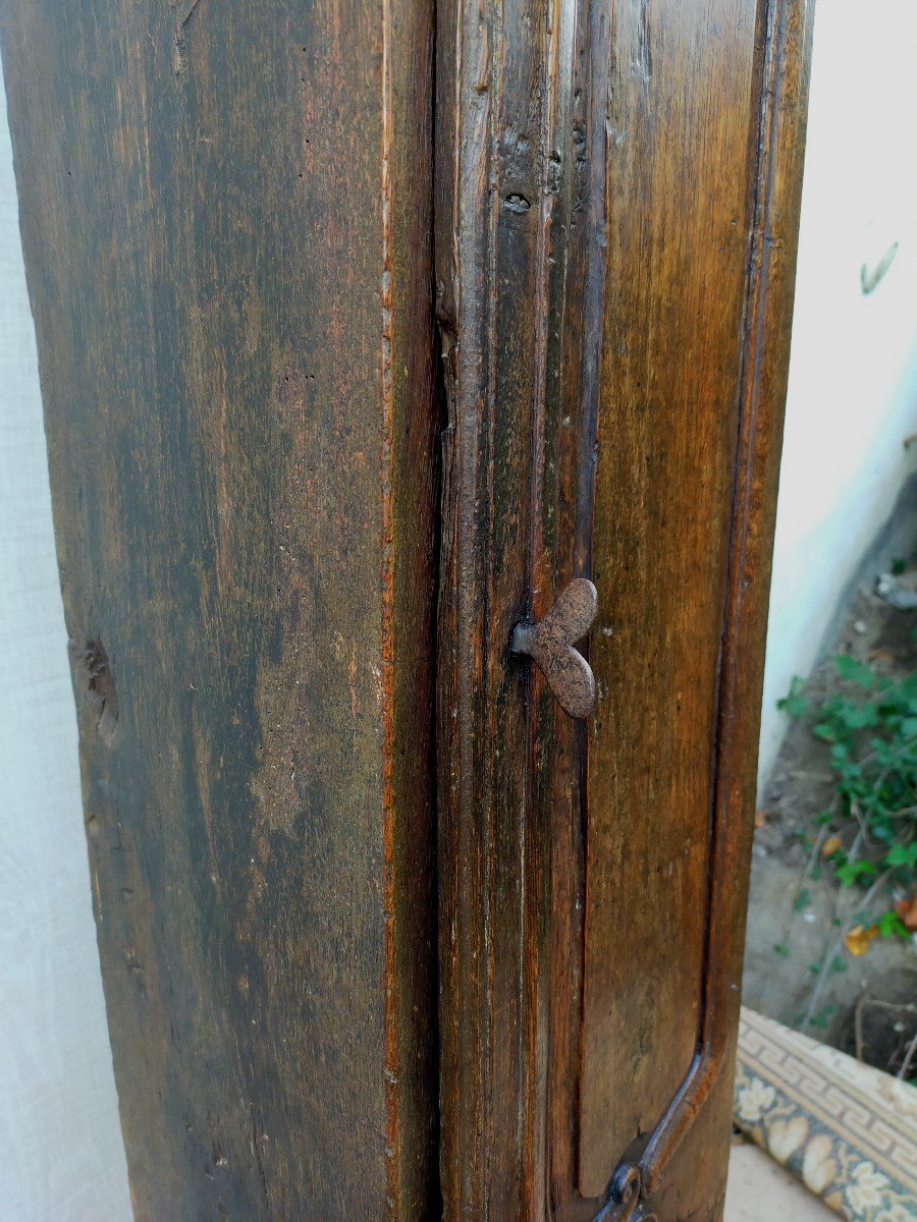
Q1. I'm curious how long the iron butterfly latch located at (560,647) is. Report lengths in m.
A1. 0.050 metres.

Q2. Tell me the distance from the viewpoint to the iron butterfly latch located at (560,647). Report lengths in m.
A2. 0.547 metres.

